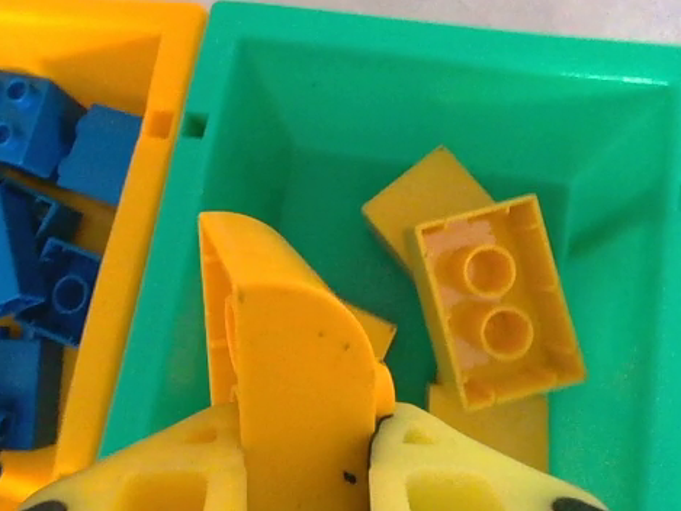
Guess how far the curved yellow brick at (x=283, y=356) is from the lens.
6.9 cm
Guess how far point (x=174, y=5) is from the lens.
14.4 cm
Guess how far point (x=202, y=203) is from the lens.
13.5 cm
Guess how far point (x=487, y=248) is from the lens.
14.6 cm
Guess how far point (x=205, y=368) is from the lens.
15.2 cm
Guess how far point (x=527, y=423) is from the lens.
16.1 cm
